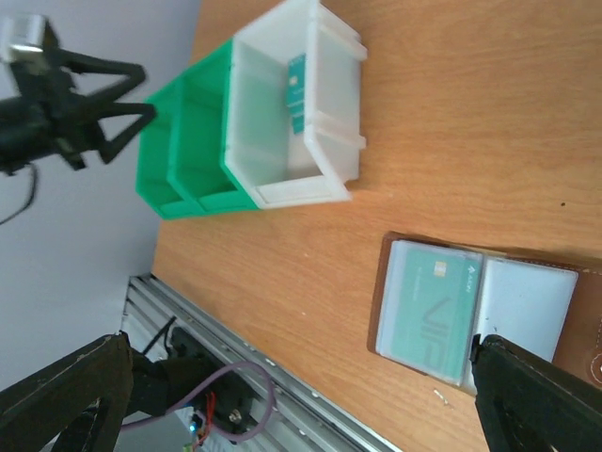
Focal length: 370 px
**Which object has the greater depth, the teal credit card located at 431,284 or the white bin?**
Checking the teal credit card located at 431,284 against the white bin, the farther from the camera turns out to be the white bin.

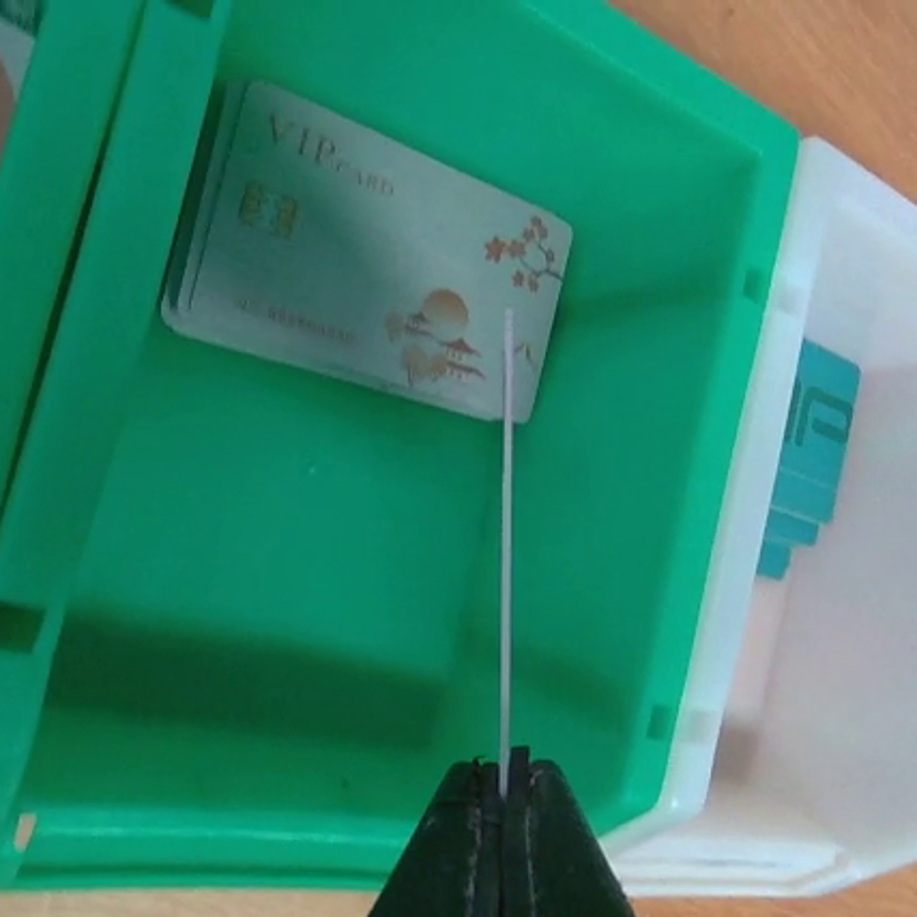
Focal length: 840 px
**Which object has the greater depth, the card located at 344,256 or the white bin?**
Checking the card located at 344,256 against the white bin, the farther from the camera turns out to be the white bin.

